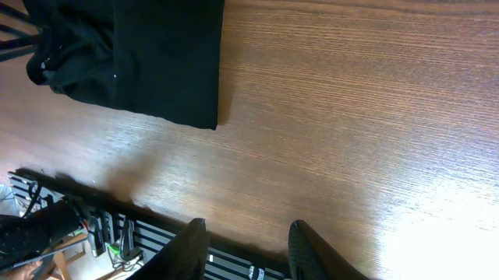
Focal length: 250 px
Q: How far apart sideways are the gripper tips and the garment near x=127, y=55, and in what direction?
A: 15.2cm to the left.
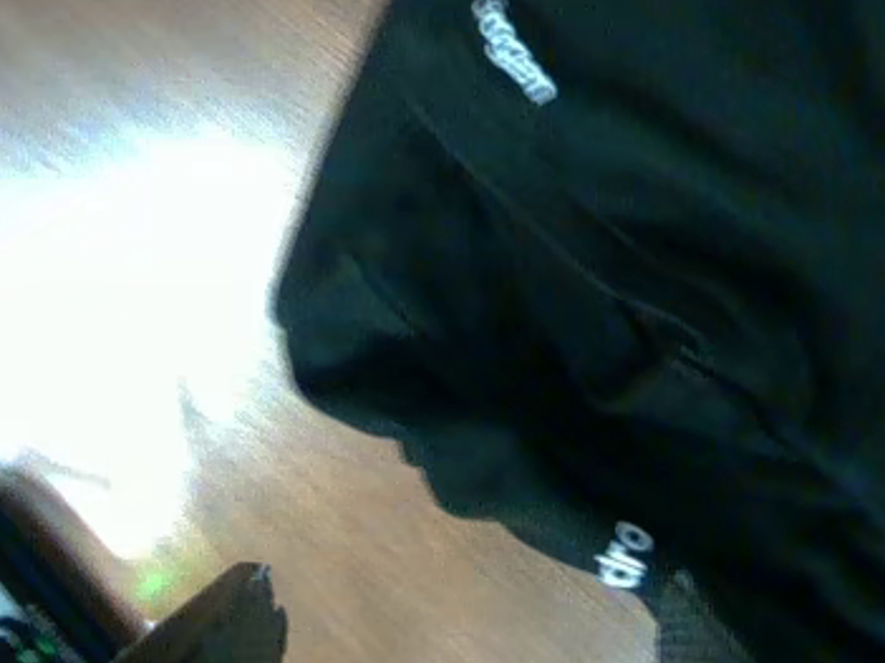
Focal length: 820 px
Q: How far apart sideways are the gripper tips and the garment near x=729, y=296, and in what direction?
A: 7.6cm to the right.
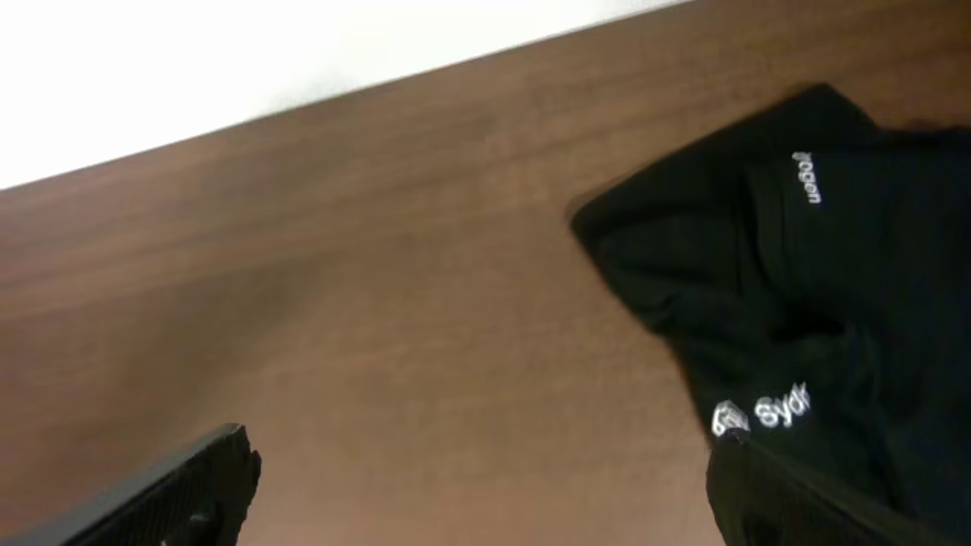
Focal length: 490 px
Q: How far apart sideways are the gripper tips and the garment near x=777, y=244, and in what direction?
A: 17.7cm to the right.
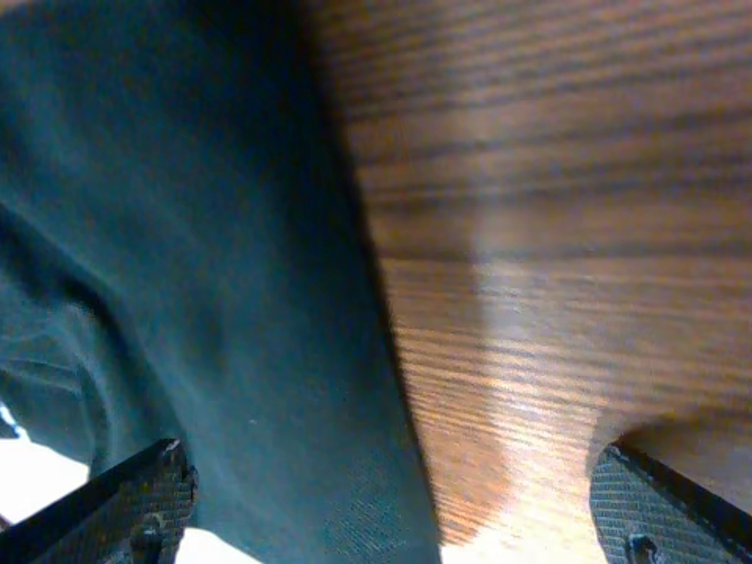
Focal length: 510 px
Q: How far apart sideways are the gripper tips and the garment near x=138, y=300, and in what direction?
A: 7.3cm to the left.
